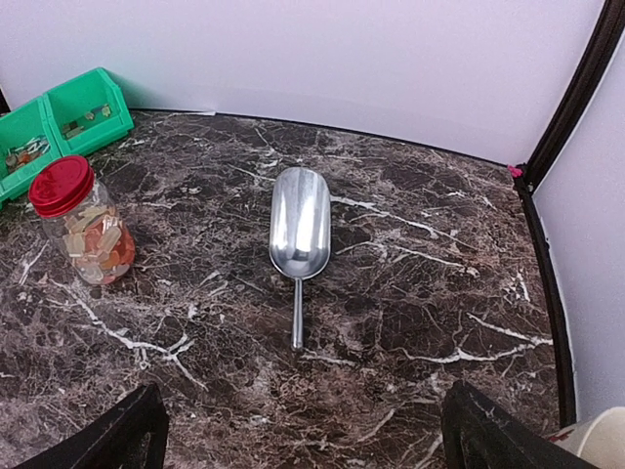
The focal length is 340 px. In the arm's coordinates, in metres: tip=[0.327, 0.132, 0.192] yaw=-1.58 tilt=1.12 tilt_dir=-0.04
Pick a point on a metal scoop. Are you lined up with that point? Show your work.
Metal scoop: at (300, 202)
Spot straight below the gripper: (291, 441)
Error right in the image ≈ 0.003 m
Error up in the image ≈ 0.206 m
Image right, in the arm's axes = (cos(yaw), sin(yaw)) = (cos(-1.58), sin(-1.58)) = (-0.009, -1.000)
Image up, in the arm's axes = (-sin(yaw), cos(yaw)) = (1.000, -0.009)
Move = error right * image right + error up * image up = 0.003 * (-0.009, -1.000) + 0.206 * (1.000, -0.009) = (0.206, -0.005) m
Goal = tip + move = (0.327, 0.132) + (0.206, -0.005) = (0.533, 0.127) m
Distance to move = sqrt(0.206^2 + (-0.005)^2) = 0.206 m
Lined up (within 0.02 m)? 0.206 >= 0.02, so no
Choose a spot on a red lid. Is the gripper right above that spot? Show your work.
Red lid: at (62, 186)
Spot straight below the gripper: (291, 441)
Error right in the image ≈ -0.196 m
Error up in the image ≈ 0.153 m
Image right, in the arm's axes = (cos(yaw), sin(yaw)) = (cos(-1.58), sin(-1.58)) = (-0.009, -1.000)
Image up, in the arm's axes = (-sin(yaw), cos(yaw)) = (1.000, -0.009)
Move = error right * image right + error up * image up = -0.196 * (-0.009, -1.000) + 0.153 * (1.000, -0.009) = (0.155, 0.195) m
Goal = tip + move = (0.327, 0.132) + (0.155, 0.195) = (0.482, 0.327) m
Distance to move = sqrt(0.155^2 + 0.195^2) = 0.249 m
Lined up (within 0.02 m)? 0.249 >= 0.02, so no
